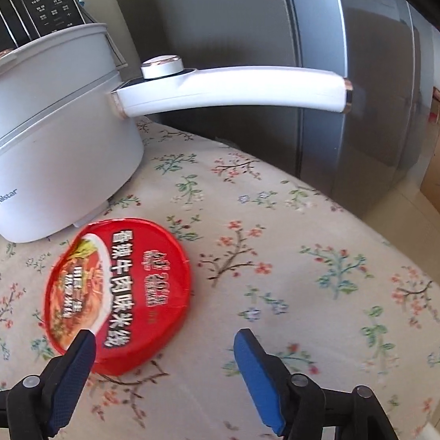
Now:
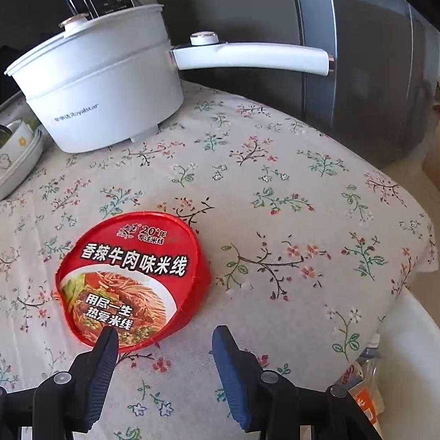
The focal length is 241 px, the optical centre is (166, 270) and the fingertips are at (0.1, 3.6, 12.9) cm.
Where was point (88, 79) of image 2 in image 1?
[6, 150]
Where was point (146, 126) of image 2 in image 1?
[90, 207]
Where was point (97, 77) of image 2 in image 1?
[15, 146]
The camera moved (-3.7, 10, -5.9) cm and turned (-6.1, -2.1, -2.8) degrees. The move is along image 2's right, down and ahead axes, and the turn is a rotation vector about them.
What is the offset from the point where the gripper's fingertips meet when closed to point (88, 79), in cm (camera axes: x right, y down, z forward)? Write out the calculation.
In image 1: (6, 150)
Lens distortion: too large to triangulate
Depth ≈ 19.3 cm
Right of the camera ≈ -8.6 cm
Down from the camera ≈ -21.0 cm
From the fingertips = (right, down, depth) − fingertips = (-8.6, -21.0, 19.3) − (0.1, 3.6, 12.9) = (-8.7, -24.6, 6.4) cm
Would closing now pinch that exact spot? no
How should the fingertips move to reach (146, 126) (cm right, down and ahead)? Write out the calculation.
In image 1: (90, 207)
Lens distortion: too large to triangulate
Depth ≈ 27.1 cm
Right of the camera ≈ -2.5 cm
Down from the camera ≈ -18.6 cm
From the fingertips = (right, down, depth) − fingertips = (-2.5, -18.6, 27.1) − (0.1, 3.6, 12.9) = (-2.6, -22.2, 14.2) cm
Would closing now pinch that exact spot? no
